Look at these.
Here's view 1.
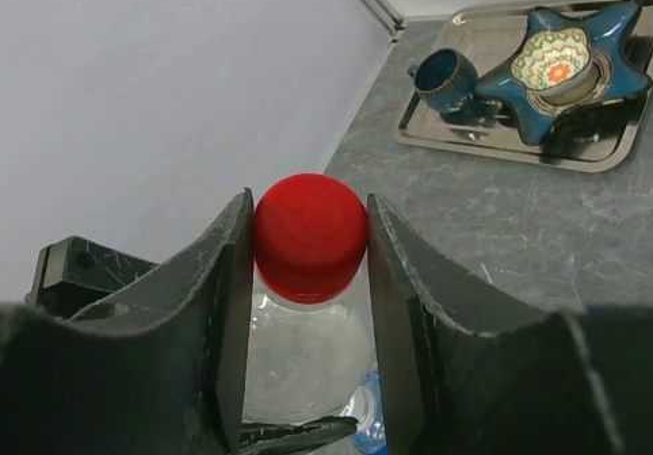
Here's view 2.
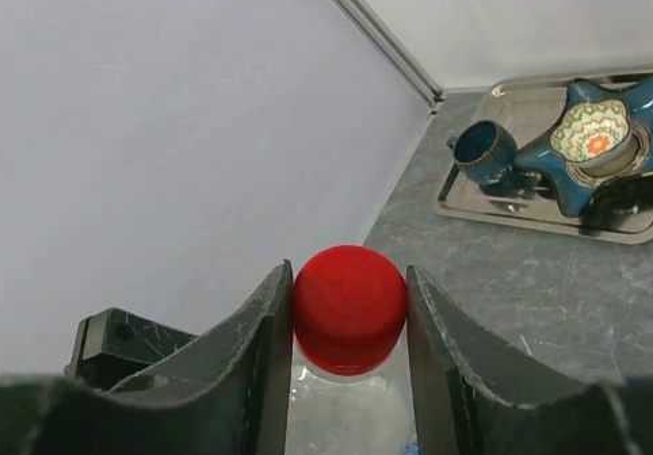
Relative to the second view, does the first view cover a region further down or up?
down
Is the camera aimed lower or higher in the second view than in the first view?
higher
